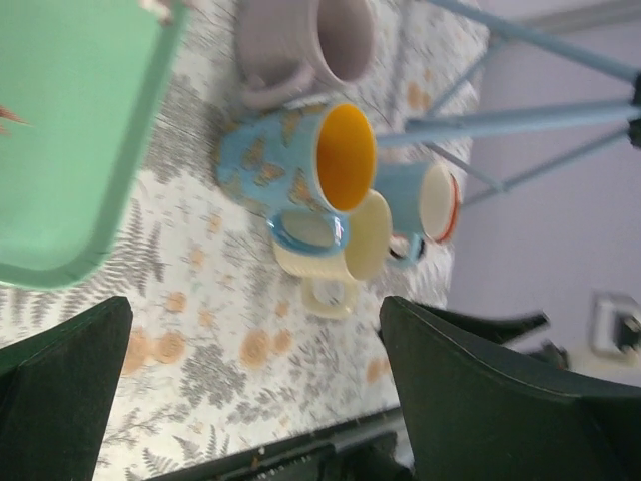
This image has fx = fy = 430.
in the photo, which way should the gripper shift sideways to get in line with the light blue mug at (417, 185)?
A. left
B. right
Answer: B.
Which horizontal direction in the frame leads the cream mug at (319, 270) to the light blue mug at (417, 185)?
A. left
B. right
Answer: B.
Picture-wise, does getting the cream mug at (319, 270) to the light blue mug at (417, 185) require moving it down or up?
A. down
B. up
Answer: B.
